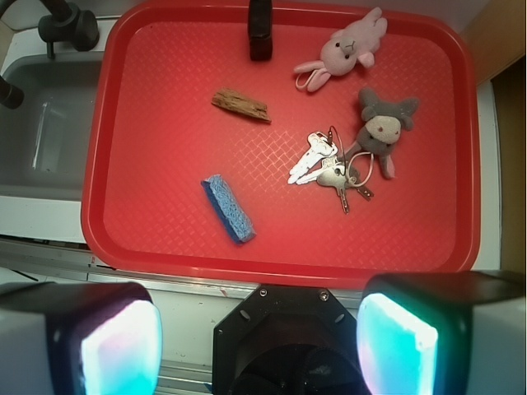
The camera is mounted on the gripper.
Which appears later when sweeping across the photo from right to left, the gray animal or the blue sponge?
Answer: The blue sponge.
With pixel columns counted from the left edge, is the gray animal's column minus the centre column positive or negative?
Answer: Positive.
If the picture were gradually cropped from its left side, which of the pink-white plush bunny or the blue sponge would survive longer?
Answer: The pink-white plush bunny.
